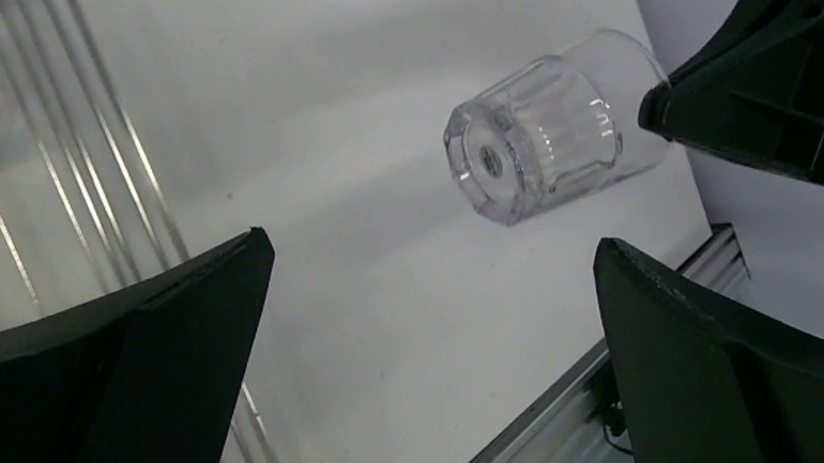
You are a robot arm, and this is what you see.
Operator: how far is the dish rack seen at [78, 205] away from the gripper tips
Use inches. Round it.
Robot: ~11 inches
